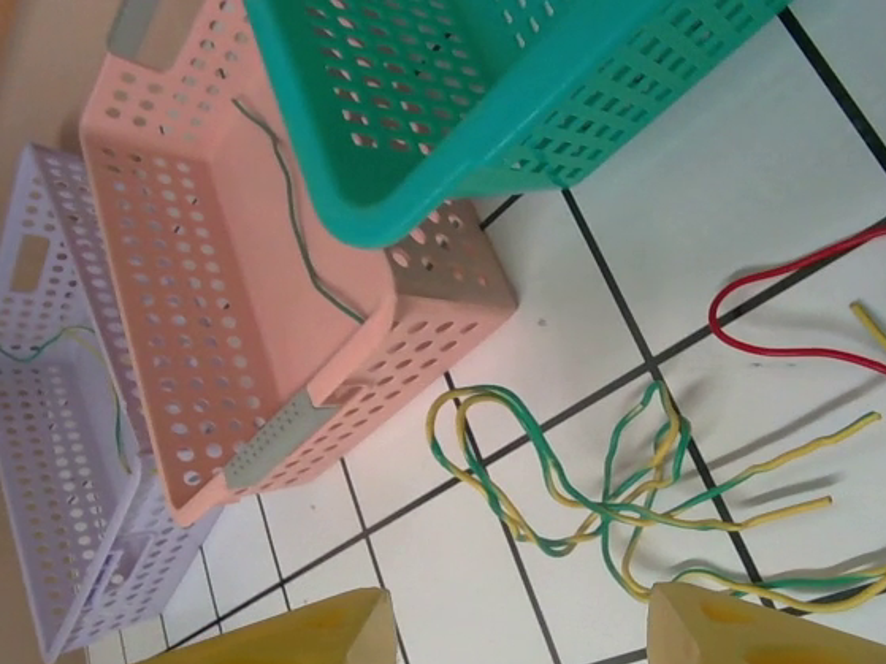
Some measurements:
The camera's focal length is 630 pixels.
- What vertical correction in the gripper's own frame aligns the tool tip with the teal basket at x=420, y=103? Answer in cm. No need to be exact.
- up by 6 cm
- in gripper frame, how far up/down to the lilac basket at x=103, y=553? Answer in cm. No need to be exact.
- down by 20 cm
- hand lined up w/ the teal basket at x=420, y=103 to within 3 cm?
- no
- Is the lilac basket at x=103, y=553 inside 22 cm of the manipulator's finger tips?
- no
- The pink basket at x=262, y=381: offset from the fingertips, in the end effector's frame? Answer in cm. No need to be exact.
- left by 16 cm, down by 10 cm and forward by 29 cm
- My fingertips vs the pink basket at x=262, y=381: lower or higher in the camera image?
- lower
